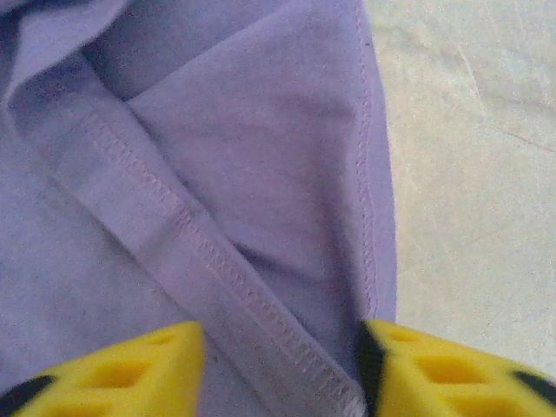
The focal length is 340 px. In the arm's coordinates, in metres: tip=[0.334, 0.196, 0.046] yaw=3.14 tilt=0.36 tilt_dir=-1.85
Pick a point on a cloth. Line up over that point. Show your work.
Cloth: at (195, 161)
Where the gripper would land: (278, 335)
Error right in the picture ≈ -0.024 m
Error up in the picture ≈ 0.049 m
Picture right, in the arm's axes = (cos(yaw), sin(yaw)) = (cos(3.14), sin(3.14)) = (-1.000, 0.002)
Picture up, in the arm's axes = (-sin(yaw), cos(yaw)) = (-0.002, -1.000)
Move = error right * picture right + error up * picture up = -0.024 * (-1.000, 0.002) + 0.049 * (-0.002, -1.000) = (0.024, -0.049) m
Goal = tip + move = (0.334, 0.196) + (0.024, -0.049) = (0.358, 0.147) m
Length of the move = sqrt(0.024^2 + (-0.049)^2) = 0.055 m
Lined up to begin with (within 0.02 m)? 0.055 >= 0.02, so no
